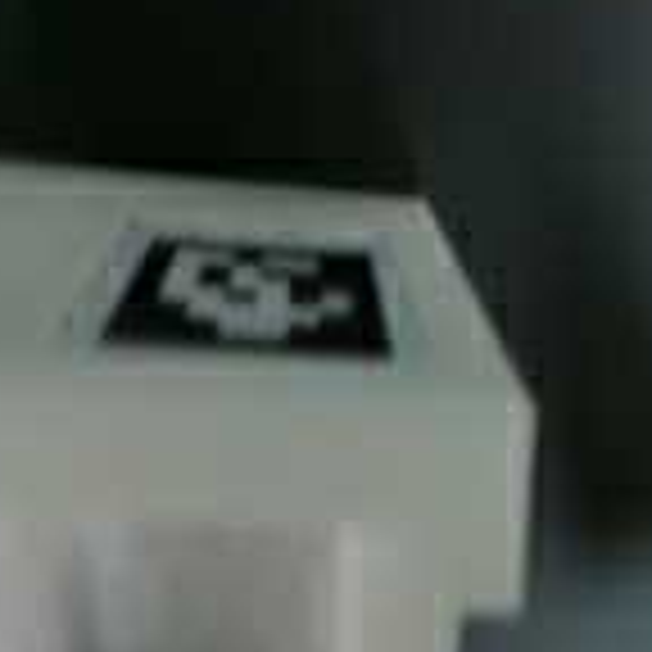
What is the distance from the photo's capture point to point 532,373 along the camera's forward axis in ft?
0.287

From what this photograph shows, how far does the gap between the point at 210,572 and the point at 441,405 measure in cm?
5.2

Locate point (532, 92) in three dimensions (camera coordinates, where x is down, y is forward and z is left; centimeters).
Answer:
(-1.5, 8.2, -2.4)

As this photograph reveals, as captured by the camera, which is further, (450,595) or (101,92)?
(101,92)

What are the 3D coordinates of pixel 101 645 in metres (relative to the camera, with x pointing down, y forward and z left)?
(0.022, 0.089, 0.027)

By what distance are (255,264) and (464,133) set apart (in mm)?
31

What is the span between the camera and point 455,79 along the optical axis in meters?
0.082

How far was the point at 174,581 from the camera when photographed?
88mm

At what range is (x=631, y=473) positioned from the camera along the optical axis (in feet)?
0.294

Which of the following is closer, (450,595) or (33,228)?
(450,595)

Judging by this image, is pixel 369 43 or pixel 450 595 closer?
pixel 450 595

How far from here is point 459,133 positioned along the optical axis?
0.083 metres

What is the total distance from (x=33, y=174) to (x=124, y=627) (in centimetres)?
3.2

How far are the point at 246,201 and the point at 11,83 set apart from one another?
0.087 ft

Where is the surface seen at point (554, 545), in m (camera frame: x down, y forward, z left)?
(0.016, 0.091, -0.030)

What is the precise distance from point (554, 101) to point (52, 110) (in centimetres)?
5.7

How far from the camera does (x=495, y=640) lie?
0.093m

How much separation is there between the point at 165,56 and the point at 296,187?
0.016 m

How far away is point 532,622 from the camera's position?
0.092 metres

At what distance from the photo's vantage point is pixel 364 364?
0.155 feet

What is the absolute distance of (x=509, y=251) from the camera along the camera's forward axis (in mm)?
85
